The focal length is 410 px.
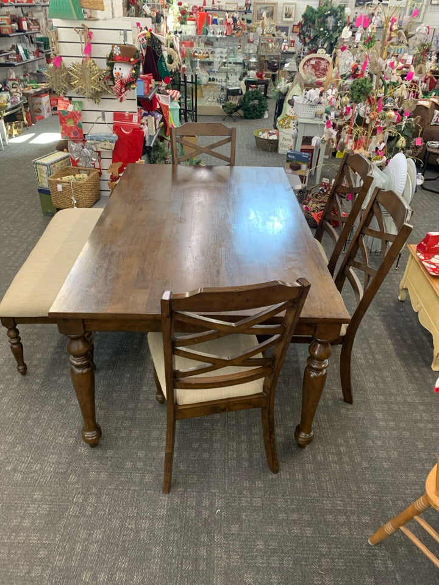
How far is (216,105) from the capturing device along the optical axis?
7.39 m

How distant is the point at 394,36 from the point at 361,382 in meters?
2.41

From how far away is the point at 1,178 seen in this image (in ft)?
15.1

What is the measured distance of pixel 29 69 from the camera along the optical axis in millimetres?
7297

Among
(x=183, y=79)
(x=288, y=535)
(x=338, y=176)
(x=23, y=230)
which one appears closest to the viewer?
(x=288, y=535)

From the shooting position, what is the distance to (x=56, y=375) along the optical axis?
220 cm

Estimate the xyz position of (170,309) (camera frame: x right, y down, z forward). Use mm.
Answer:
(-136, 46, 1149)

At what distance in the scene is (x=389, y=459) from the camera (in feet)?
6.10

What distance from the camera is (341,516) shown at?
1642mm

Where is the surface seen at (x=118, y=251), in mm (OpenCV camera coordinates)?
(-428, -172, 1759)

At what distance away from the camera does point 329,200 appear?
2352 mm

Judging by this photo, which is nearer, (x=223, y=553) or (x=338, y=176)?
(x=223, y=553)

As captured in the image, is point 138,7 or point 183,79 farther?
point 183,79

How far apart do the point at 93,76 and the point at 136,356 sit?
2.29 meters

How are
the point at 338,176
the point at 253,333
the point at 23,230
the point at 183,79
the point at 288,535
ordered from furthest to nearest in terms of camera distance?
the point at 183,79, the point at 23,230, the point at 338,176, the point at 288,535, the point at 253,333

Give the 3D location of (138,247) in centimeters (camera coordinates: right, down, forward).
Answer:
(-35, -20, 180)

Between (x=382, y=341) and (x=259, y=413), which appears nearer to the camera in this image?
(x=259, y=413)

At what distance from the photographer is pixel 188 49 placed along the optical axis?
23.2ft

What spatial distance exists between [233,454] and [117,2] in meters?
3.68

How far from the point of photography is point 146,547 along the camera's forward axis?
153cm

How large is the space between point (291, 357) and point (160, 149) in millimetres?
2701

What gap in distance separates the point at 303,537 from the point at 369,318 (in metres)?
1.53

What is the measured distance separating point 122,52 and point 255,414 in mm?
2794
